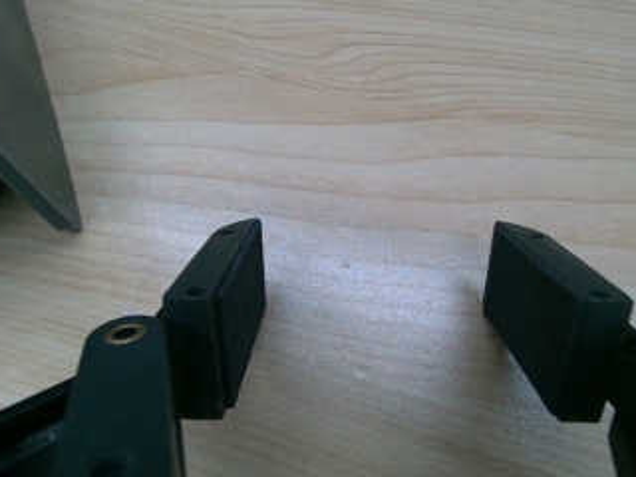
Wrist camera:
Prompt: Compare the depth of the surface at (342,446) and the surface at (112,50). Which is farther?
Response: the surface at (112,50)

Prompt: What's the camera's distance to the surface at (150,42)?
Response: 158 millimetres

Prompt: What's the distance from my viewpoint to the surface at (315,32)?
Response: 158 millimetres

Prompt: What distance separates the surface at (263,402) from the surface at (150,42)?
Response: 132 millimetres

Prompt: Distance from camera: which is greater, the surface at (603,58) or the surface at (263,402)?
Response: the surface at (603,58)

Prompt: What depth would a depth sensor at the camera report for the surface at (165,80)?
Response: 147 millimetres

